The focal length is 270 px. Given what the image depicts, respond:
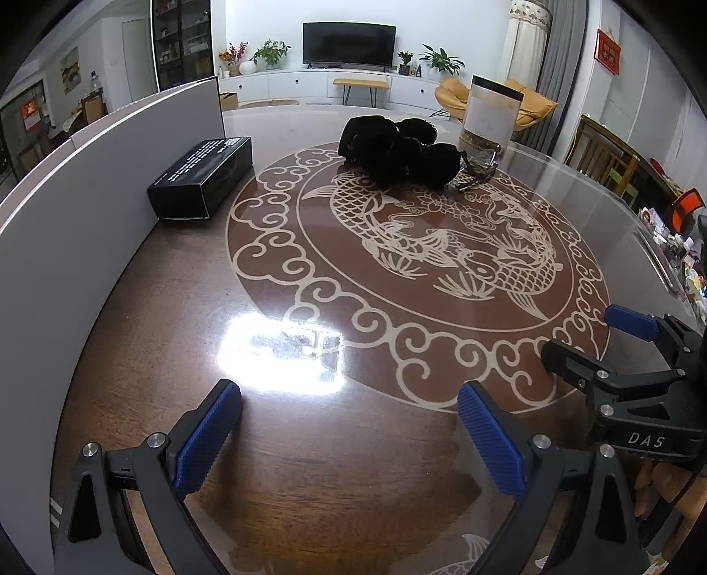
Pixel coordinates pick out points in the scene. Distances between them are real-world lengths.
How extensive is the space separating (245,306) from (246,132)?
1.141 ft

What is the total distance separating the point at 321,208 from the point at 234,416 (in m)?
0.171

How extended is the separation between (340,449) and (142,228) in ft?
0.751

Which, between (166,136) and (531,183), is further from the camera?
(531,183)

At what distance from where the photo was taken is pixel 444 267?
18.4 cm

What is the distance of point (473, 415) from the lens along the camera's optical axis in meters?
0.099

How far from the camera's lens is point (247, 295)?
0.160 meters

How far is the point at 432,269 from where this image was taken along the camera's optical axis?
0.182 m

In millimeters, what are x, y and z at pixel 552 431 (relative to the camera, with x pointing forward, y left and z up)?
(115, -120, -74)

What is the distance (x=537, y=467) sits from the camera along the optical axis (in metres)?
0.053

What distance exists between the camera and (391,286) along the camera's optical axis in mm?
170

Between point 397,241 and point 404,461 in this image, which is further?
point 397,241

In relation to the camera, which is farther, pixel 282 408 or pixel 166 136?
pixel 166 136

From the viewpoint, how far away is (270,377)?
0.131 meters

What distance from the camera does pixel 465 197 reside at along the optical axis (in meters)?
0.249

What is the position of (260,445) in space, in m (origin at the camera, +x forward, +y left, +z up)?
(0.111, 0.042, -0.065)

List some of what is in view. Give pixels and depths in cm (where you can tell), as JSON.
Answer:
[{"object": "tall clear canister", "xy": [491, 120]}, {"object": "black rectangular box", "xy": [201, 177], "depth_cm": 17.6}, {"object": "curved grey panel", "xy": [89, 221]}, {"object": "round table", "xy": [309, 487], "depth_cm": 10.1}]

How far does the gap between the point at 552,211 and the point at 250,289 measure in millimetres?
362
